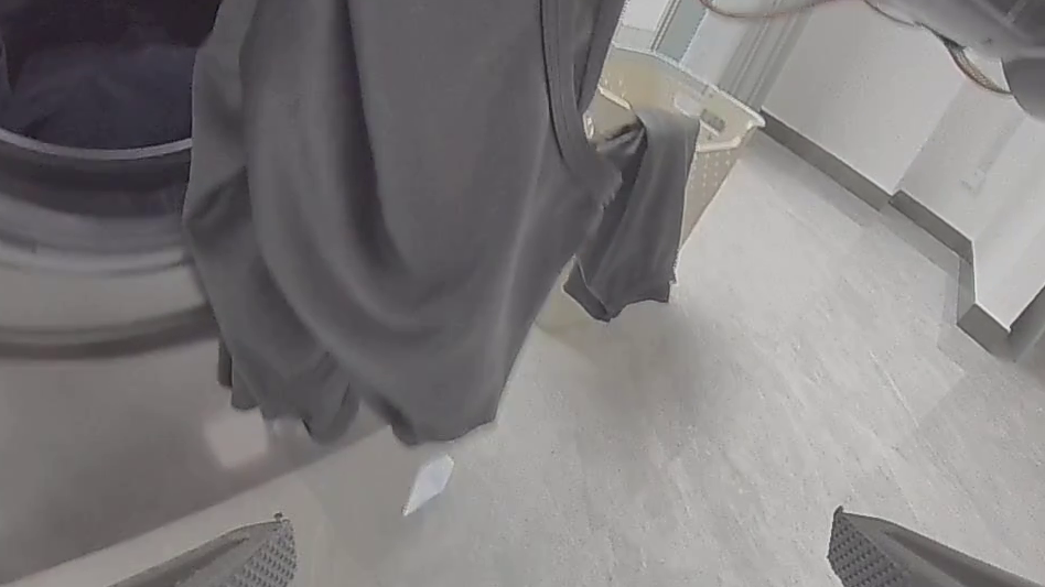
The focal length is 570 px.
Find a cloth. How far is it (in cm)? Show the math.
Location: (628, 260)
Edges: (609, 320), (664, 111)
Apparent span = sqrt((664 - 609)^2 + (320 - 111)^2) = 216 px
Physical span ≈ 26.1 cm
Distance = focal length * physical span / apparent span = 570 * 26.1 / 216 = 68.9 cm
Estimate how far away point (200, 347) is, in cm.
32.5
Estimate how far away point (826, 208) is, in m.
1.879
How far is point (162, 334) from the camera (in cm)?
29.8
